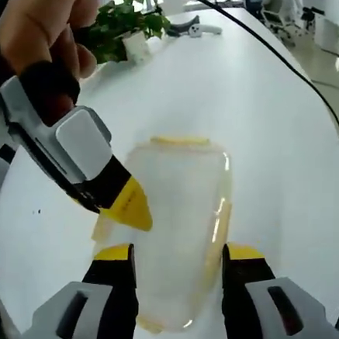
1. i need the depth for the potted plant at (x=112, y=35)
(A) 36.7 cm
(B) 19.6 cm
(A) 36.7 cm
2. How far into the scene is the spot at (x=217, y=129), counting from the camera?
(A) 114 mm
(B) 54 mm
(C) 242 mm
(C) 242 mm
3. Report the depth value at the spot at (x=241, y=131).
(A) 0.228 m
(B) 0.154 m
(A) 0.228 m
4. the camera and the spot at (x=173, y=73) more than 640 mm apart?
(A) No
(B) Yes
(A) No
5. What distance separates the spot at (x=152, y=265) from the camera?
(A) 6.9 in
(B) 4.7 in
(A) 6.9 in
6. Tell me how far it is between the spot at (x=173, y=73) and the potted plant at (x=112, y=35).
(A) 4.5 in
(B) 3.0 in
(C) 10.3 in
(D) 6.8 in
(C) 10.3 in
